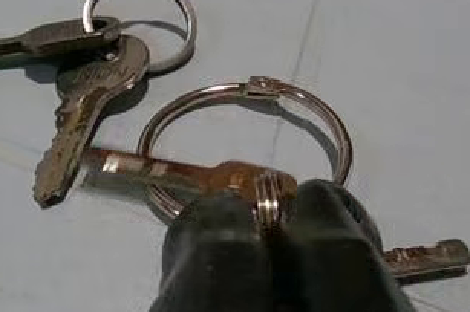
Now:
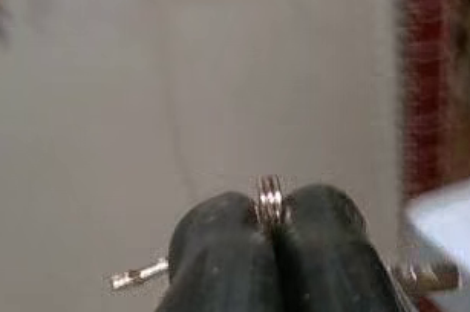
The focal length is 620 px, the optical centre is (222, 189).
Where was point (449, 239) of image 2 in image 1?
out of view
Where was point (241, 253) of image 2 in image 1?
on the gripper
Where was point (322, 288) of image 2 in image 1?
on the gripper
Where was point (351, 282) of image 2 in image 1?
on the gripper
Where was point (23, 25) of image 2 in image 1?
out of view
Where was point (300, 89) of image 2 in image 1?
out of view
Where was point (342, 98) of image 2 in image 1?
out of view
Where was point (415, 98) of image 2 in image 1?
out of view
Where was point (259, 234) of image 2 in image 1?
on the gripper
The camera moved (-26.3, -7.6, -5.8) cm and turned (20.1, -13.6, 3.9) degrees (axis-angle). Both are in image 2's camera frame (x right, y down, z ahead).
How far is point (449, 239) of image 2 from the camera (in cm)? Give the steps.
Same point in image 1: out of view, so can't triangulate
Depth by eye ≈ 37.7 cm
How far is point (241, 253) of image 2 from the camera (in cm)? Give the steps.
Same point in image 1: it moves with the camera, so can't triangulate
Depth by eye ≈ 7.4 cm
